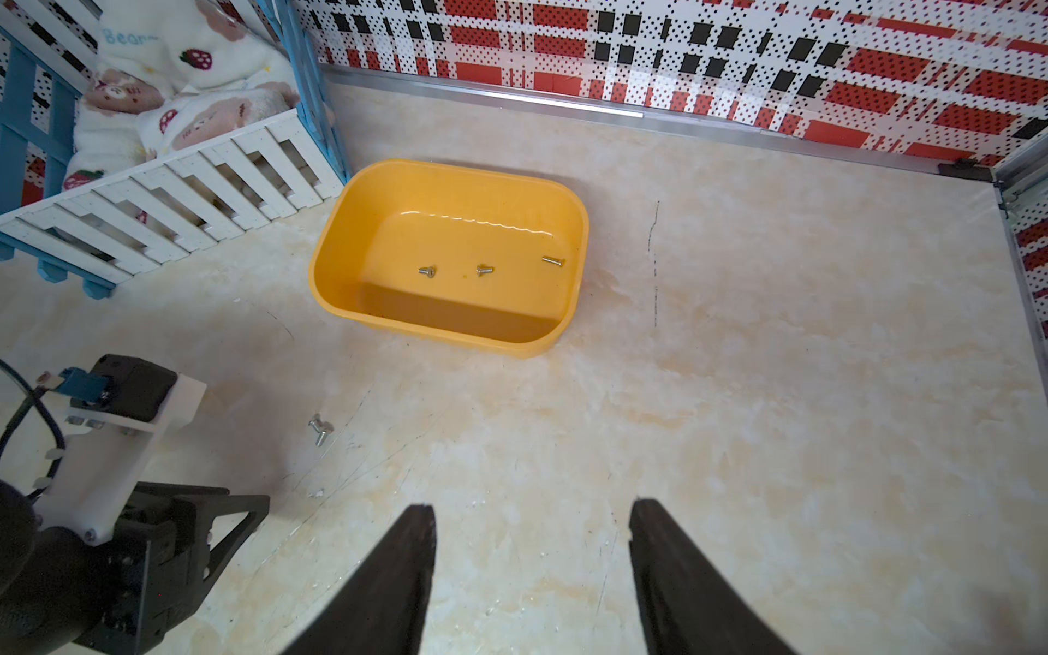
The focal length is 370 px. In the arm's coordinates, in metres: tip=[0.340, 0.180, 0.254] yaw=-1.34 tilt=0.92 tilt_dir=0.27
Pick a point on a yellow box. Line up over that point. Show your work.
Yellow box: at (416, 214)
Going straight down, the gripper lands at: (541, 519)
Error right in the picture ≈ -0.139 m
Error up in the picture ≈ 0.292 m
Picture right, in the arm's axes = (cos(yaw), sin(yaw)) = (cos(-1.34), sin(-1.34)) = (0.229, -0.973)
Picture up, in the arm's axes = (-sin(yaw), cos(yaw)) = (0.973, 0.229)
Move = error right · picture right + error up · picture up = -0.139 · (0.229, -0.973) + 0.292 · (0.973, 0.229) = (0.252, 0.202) m
New position = tip + move = (0.340, 0.180) + (0.252, 0.202) = (0.592, 0.382) m
Length of the move = √(0.252² + 0.202²) = 0.323 m
Lined up to begin with (within 0.02 m)? 0.323 ≥ 0.02, so no
